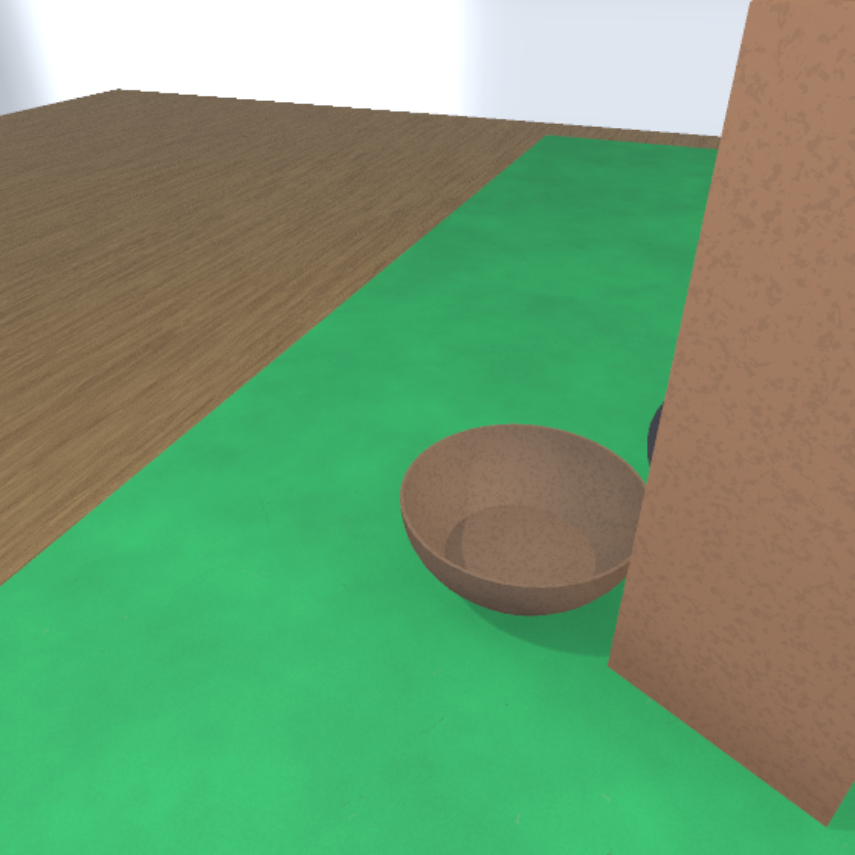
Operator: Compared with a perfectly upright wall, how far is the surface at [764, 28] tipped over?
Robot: Roughly 0 degrees
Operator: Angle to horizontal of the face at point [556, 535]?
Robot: Roughly 0 degrees
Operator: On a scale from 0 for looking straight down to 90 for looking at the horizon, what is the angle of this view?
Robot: Roughly 56 degrees
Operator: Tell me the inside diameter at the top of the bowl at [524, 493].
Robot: Roughly 8.5 centimetres
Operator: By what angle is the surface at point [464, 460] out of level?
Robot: Roughly 69 degrees
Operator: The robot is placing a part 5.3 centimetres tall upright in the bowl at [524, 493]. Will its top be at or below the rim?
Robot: No
